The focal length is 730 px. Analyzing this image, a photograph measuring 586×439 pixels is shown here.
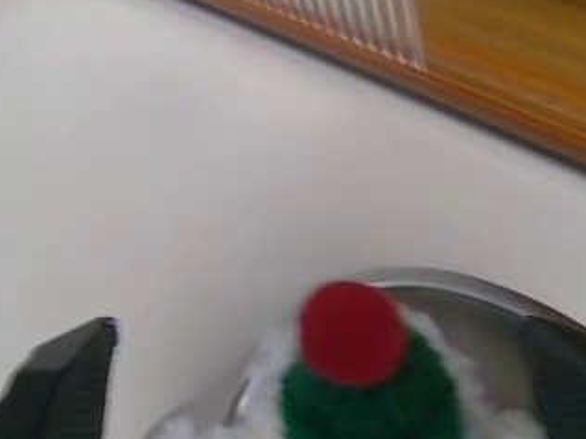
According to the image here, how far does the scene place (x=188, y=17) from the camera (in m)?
0.40

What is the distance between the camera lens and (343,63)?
0.34 m

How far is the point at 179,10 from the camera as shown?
1.335 ft

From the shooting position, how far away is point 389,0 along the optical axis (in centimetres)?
27.6

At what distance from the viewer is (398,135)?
11.56 inches

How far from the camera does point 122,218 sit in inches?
12.33

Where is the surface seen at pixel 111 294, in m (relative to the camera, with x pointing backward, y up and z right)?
(-0.288, -0.030, -0.073)

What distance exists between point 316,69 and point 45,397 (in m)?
0.27

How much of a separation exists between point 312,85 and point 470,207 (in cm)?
10.3

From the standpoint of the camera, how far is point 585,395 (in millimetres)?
87

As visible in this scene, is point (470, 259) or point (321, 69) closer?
point (470, 259)

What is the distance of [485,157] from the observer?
0.27 m

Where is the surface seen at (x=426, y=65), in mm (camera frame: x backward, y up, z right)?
(-289, 58, 51)

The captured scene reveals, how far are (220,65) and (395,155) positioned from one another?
0.12 m

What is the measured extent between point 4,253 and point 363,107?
176mm

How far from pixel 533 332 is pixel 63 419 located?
64 millimetres

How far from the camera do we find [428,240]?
9.97 inches

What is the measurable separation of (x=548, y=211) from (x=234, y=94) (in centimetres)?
15.3

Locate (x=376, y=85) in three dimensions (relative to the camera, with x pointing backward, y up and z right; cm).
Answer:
(-31.8, 5.6, 3.5)
